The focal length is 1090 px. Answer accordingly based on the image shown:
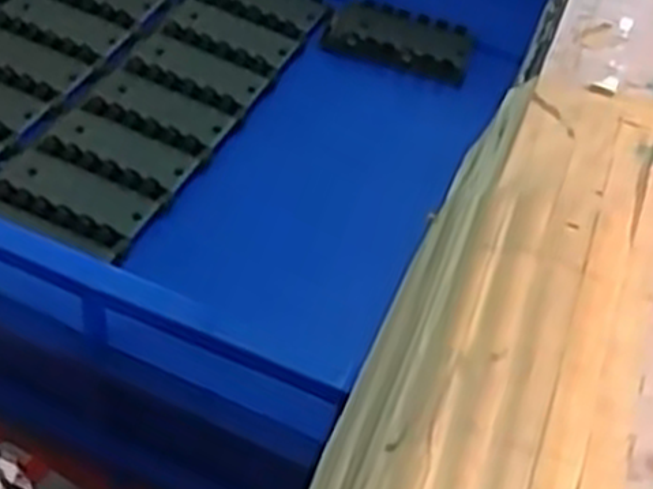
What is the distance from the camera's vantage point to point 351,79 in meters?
0.70

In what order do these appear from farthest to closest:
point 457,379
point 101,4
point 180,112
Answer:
1. point 101,4
2. point 180,112
3. point 457,379

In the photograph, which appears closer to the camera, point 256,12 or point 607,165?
point 607,165

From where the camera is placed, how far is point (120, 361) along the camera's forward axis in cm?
51.6

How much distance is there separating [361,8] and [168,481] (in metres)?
0.35

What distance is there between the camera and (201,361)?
0.51 metres

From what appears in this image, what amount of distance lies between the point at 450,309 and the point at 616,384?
5.3 cm

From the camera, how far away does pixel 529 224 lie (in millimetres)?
360

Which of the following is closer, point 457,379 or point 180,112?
point 457,379

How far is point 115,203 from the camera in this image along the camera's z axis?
0.58 m

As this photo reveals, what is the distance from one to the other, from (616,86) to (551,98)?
0.03 meters

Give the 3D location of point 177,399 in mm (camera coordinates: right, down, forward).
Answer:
(-69, 71, 505)

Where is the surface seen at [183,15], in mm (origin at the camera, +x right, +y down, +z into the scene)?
(-94, -150, 707)

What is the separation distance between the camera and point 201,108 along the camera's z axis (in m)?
0.65

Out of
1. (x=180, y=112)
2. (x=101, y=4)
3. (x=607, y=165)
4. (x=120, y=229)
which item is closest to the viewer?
(x=607, y=165)

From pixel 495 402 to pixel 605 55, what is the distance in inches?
7.71

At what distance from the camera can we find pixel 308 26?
2.345 feet

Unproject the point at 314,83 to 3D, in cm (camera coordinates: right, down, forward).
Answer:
(-0.8, -10.4, 70.0)

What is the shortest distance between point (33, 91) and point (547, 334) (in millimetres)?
410

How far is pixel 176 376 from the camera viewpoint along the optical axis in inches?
20.12

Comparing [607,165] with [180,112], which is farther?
[180,112]

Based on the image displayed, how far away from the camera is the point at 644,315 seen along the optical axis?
1.128ft

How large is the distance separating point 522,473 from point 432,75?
1.463ft
